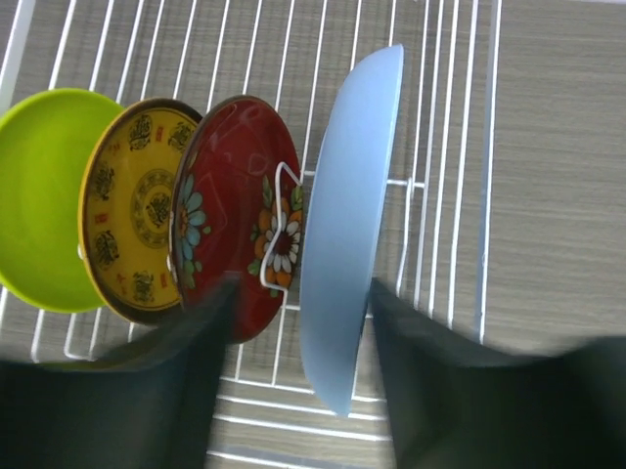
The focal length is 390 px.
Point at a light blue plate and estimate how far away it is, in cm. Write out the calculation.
Position in the image: (346, 200)
Edges: (307, 220), (379, 231)
Size in pixels = sqrt((379 - 307)^2 + (231 - 220)^2) = 73 px
Real size: about 2.8 cm
Depth = focal length * real size / size in pixels = 390 * 2.8 / 73 = 15.0 cm
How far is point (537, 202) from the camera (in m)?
0.327
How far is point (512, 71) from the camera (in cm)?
34.4
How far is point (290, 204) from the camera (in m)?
0.283
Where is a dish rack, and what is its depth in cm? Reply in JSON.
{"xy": [288, 53], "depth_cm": 35.4}
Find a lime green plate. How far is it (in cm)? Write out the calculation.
Position in the image: (51, 132)
Edges: (41, 307), (64, 89)
Size in pixels = sqrt((64 - 41)^2 + (307 - 89)^2) = 219 px
Real size: about 13.2 cm
Depth = focal length * real size / size in pixels = 390 * 13.2 / 219 = 23.5 cm
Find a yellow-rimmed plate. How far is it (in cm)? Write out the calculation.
Position in the image: (124, 205)
Edges: (123, 315), (146, 101)
Size in pixels = sqrt((146 - 123)^2 + (315 - 101)^2) = 215 px
Real size: about 12.3 cm
Depth = focal length * real size / size in pixels = 390 * 12.3 / 215 = 22.3 cm
